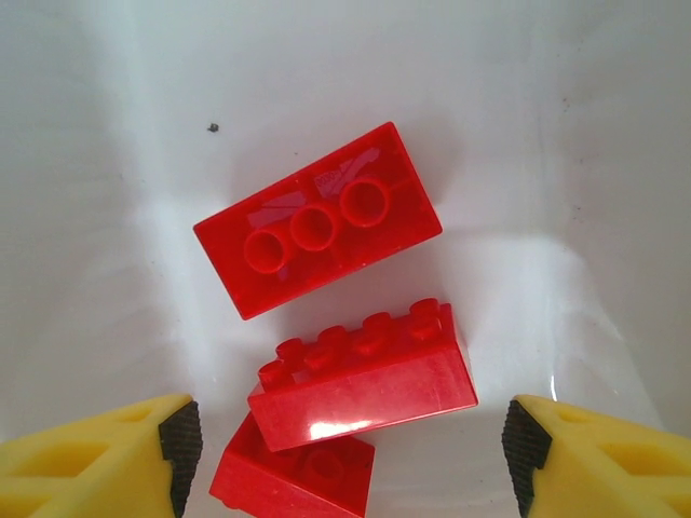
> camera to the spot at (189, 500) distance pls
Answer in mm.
149 millimetres
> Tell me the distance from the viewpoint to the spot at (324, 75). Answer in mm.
127 millimetres
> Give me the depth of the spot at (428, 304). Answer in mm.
132 millimetres
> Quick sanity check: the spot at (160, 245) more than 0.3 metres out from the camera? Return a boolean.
false
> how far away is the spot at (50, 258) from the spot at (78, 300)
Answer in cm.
1.4 centimetres
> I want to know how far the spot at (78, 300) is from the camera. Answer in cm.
11.8 centimetres
